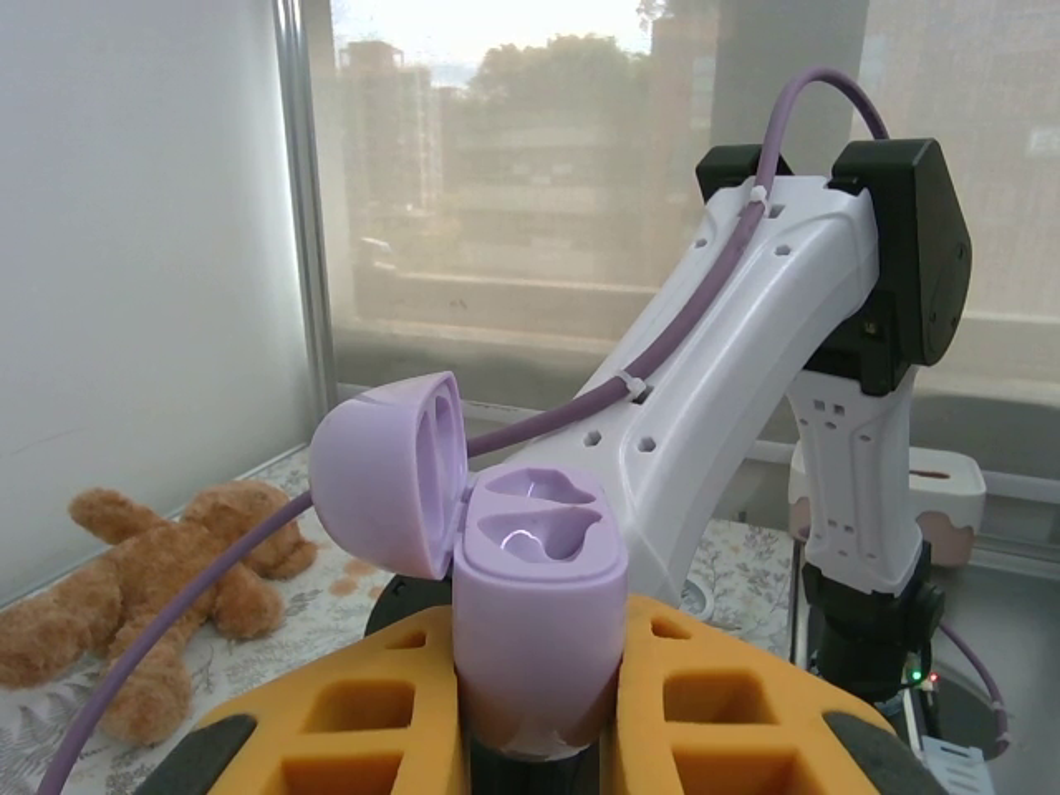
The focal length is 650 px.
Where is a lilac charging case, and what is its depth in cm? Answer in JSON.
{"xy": [532, 542], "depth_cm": 7.4}
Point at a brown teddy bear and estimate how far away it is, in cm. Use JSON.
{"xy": [96, 611], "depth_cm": 50.7}
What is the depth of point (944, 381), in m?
0.76
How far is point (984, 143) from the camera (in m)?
0.69
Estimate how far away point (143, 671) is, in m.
0.48
